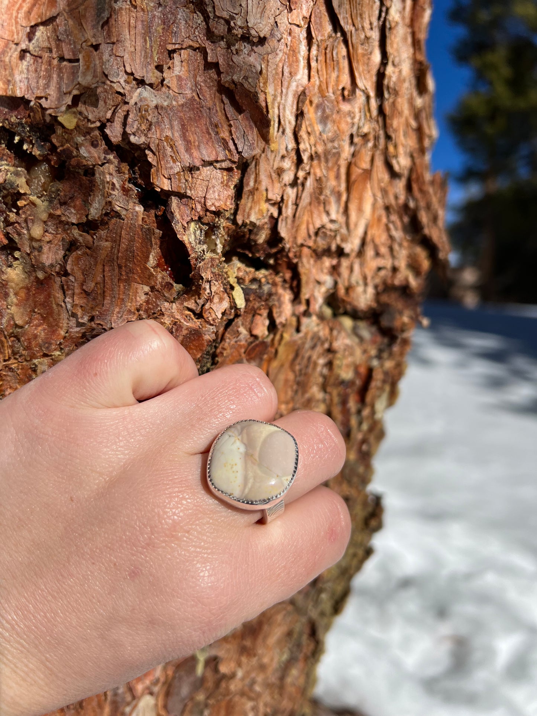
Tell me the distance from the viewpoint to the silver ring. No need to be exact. 6 in
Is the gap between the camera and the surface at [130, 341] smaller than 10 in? Yes
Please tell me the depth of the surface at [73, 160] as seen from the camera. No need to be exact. 6 in
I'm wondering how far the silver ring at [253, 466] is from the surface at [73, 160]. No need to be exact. 3 in
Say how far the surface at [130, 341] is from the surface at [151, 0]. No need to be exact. 3 in
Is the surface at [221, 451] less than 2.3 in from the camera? No
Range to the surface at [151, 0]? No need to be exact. 6 in
